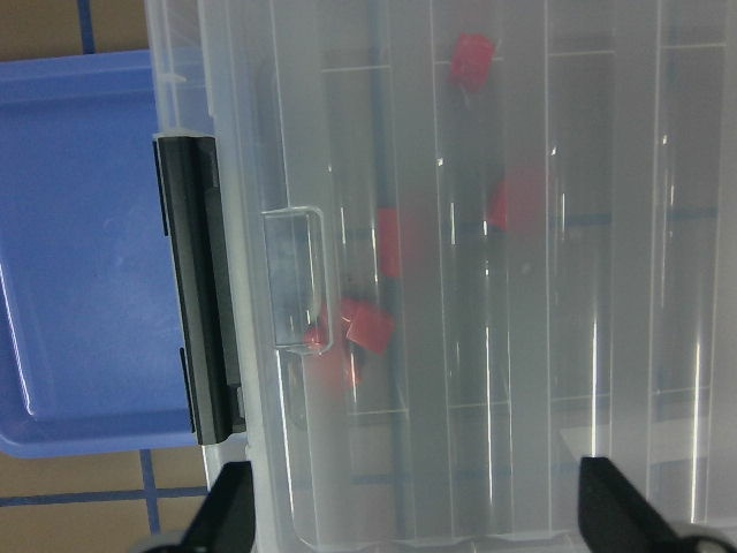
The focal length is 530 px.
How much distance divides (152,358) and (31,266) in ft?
0.435

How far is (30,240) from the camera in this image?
1.532ft

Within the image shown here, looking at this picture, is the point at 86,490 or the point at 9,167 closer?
the point at 9,167

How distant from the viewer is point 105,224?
0.466m

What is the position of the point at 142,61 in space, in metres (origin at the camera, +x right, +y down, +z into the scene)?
(-0.184, -0.171, 0.424)

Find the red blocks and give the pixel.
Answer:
[372, 330]

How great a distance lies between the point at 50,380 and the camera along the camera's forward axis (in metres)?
0.490

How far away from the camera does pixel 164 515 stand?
0.518m

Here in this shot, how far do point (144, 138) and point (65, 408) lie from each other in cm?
26.1

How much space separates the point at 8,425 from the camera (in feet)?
1.576

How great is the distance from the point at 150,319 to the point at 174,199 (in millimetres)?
220

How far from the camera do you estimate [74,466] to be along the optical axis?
0.506 metres

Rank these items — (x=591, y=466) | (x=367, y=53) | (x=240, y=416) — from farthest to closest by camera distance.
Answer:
(x=367, y=53) > (x=240, y=416) > (x=591, y=466)

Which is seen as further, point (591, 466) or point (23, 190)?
point (23, 190)

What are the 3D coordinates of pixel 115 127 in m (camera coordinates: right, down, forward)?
(-0.219, -0.126, 0.452)

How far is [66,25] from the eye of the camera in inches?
17.35

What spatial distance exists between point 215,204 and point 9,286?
0.951ft

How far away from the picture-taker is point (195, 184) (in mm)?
302
